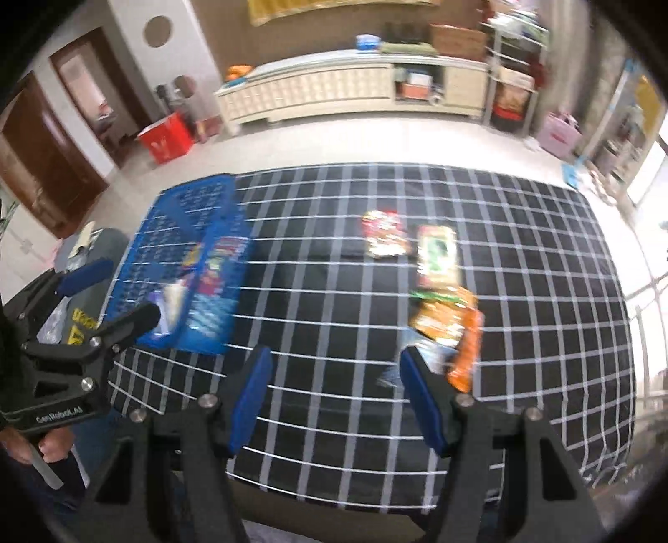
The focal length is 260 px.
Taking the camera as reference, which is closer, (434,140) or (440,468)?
(440,468)

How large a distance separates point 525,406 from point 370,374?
21.6 cm

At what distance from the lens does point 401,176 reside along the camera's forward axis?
43.9 centimetres

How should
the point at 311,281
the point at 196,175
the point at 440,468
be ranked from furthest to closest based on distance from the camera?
the point at 196,175, the point at 311,281, the point at 440,468

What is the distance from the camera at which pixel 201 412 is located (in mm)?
65

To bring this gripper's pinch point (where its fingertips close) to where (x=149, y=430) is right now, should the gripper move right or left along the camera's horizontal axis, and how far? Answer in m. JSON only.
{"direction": "left", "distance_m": 0.059}

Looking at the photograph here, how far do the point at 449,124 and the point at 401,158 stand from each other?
50.9 cm

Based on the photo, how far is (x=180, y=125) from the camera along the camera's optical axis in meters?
1.401

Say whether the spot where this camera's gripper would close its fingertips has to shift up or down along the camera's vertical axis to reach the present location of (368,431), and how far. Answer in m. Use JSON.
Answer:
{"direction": "down", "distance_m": 0.135}

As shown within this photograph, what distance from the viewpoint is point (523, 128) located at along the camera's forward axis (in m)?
1.054

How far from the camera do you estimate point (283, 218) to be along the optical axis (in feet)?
1.416

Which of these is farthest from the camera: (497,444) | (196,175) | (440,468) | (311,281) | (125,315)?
(196,175)

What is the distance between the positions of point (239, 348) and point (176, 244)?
0.756 ft

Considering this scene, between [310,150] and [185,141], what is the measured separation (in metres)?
1.138

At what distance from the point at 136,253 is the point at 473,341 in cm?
48.5

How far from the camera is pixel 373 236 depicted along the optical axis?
1.249 feet

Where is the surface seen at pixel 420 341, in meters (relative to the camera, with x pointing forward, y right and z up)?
(0.287, 0.101, -0.069)

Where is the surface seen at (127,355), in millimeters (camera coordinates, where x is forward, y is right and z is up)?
(355, -397, -137)

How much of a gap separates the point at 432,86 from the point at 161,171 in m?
2.024

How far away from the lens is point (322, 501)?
22.2 centimetres

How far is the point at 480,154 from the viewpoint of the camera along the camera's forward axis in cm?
105.3

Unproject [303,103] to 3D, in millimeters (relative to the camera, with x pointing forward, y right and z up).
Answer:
(1283, -194, 1111)

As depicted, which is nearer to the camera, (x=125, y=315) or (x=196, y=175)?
(x=125, y=315)

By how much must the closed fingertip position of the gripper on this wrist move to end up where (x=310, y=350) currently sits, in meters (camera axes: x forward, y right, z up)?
(0.190, -0.033, -0.049)

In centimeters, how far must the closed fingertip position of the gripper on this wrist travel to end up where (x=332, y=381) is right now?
18.6

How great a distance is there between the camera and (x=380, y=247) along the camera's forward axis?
0.370m

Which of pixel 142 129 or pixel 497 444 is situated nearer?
pixel 497 444
